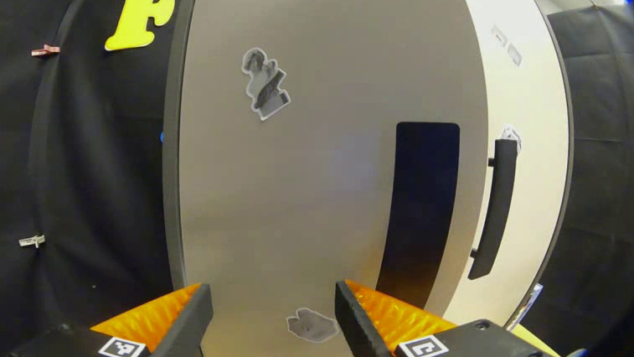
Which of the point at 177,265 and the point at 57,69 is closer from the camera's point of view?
the point at 177,265

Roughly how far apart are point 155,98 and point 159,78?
0.074 meters

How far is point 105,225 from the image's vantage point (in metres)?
0.666

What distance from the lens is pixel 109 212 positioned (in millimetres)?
665

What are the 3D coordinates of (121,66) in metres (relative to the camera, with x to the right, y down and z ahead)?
(-0.607, -0.399, 0.607)

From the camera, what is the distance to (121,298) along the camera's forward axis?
0.707 m

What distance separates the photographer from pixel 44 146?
524 millimetres

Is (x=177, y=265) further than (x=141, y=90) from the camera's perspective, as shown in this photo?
No

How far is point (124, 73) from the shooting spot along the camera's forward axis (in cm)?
61.5

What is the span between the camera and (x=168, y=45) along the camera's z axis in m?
0.645

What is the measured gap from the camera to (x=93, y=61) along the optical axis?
566mm

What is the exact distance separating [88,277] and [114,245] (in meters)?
0.224

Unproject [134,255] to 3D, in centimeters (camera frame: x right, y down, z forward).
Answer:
(-59.1, 30.8, 70.8)

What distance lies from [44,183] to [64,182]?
0.270ft

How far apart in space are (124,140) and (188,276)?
64.9 centimetres

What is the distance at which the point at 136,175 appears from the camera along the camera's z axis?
0.680m

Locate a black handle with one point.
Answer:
[499, 205]
